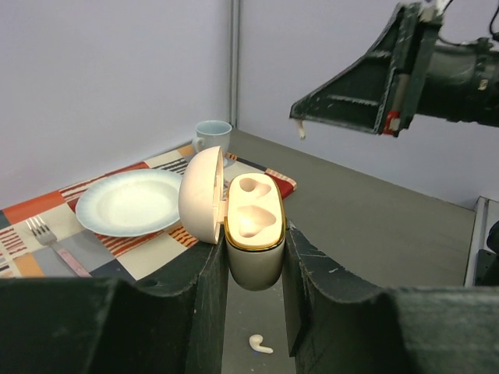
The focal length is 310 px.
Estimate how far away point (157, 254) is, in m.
0.496
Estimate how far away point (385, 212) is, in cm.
63.3
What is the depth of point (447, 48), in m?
0.238
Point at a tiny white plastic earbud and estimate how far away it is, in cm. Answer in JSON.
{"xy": [255, 339], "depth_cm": 38.2}
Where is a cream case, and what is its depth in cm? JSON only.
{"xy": [252, 210], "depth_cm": 11.9}
